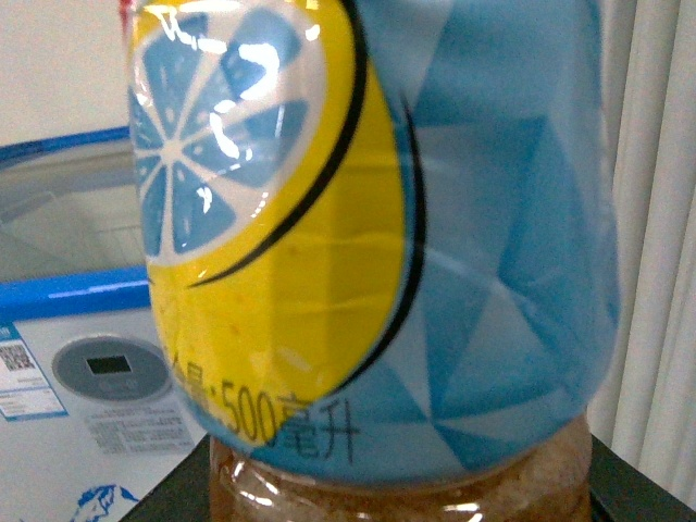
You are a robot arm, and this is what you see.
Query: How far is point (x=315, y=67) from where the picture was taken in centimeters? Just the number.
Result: 6.3
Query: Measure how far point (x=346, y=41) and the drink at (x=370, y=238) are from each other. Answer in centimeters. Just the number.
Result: 2.9
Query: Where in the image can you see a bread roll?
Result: Bread roll not visible.
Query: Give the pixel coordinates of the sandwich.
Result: No sandwich in view.
